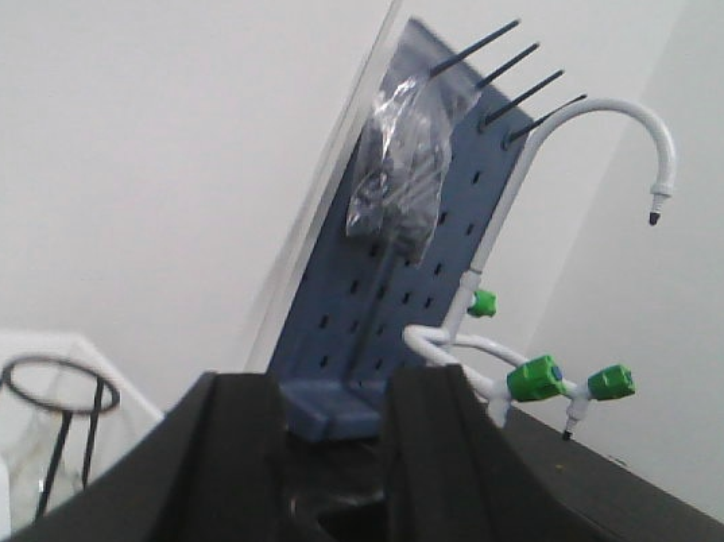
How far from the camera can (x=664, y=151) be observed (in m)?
0.757

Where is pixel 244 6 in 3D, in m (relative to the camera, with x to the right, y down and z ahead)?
(-0.118, -0.265, 0.650)

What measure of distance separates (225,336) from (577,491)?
0.681 meters

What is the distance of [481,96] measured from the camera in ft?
3.179

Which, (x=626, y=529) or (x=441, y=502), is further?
(x=626, y=529)

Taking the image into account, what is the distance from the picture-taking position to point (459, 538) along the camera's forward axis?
0.077m

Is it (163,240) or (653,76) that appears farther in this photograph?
(653,76)

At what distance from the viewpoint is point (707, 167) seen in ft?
4.600

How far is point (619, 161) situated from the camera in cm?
149.6

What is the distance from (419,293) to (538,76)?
0.419 metres

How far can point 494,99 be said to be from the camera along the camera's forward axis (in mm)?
997

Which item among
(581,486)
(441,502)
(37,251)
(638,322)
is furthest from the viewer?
(638,322)

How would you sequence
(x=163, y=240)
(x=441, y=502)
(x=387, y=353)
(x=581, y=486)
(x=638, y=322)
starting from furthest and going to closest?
(x=638, y=322) → (x=581, y=486) → (x=387, y=353) → (x=163, y=240) → (x=441, y=502)

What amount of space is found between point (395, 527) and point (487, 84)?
916mm

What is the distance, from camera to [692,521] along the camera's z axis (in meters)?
1.250

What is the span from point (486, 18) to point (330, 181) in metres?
0.352

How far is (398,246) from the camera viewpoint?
34.25 inches

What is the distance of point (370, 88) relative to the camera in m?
0.807

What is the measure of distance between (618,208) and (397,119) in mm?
848

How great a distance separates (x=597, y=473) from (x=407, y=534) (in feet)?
4.378

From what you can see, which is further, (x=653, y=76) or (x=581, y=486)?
(x=653, y=76)

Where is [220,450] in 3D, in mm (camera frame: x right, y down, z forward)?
(-20, 25, 93)

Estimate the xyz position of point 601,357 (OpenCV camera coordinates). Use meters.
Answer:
(0.514, 0.186, 1.464)
